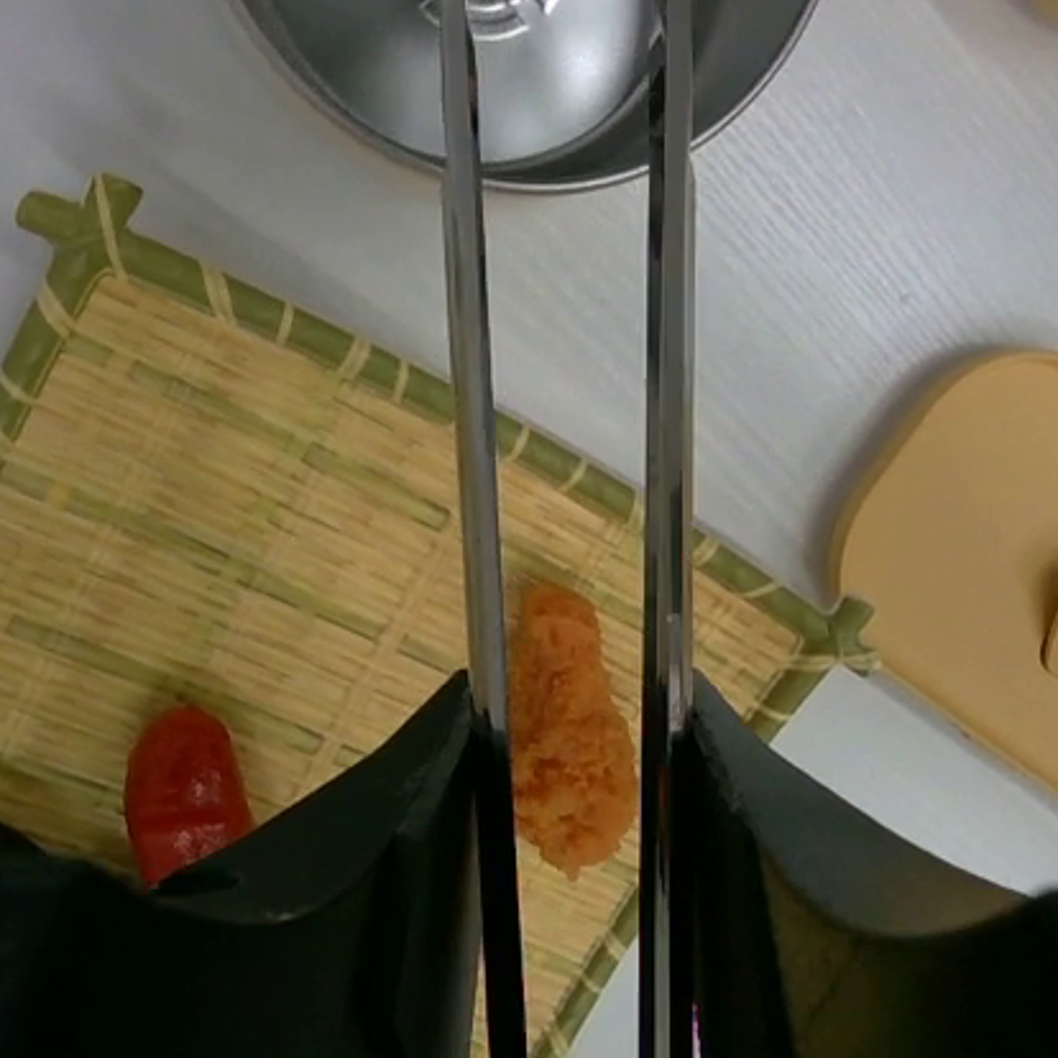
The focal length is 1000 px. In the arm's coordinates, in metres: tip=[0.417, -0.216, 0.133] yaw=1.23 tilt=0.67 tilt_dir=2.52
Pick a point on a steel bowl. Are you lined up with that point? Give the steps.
Steel bowl: pixel (532, 52)
Where the gripper would land if lowered vertically: (488, 542)
Error right in the image ≈ 0.013 m
Error up in the image ≈ 0.114 m
Image right, in the arm's axes = (cos(yaw), sin(yaw)) = (cos(1.23), sin(1.23)) = (0.334, 0.942)
Image up, in the arm's axes = (-sin(yaw), cos(yaw)) = (-0.942, 0.334)
Move = error right · image right + error up · image up = 0.013 · (0.334, 0.942) + 0.114 · (-0.942, 0.334) = (-0.103, 0.050) m
Target = tip + move = (0.417, -0.216) + (-0.103, 0.050) = (0.314, -0.166) m
Length of the move = √((-0.103)² + 0.050²) = 0.114 m
Lined up (within 0.02 m)? 0.114 ≥ 0.02, so no
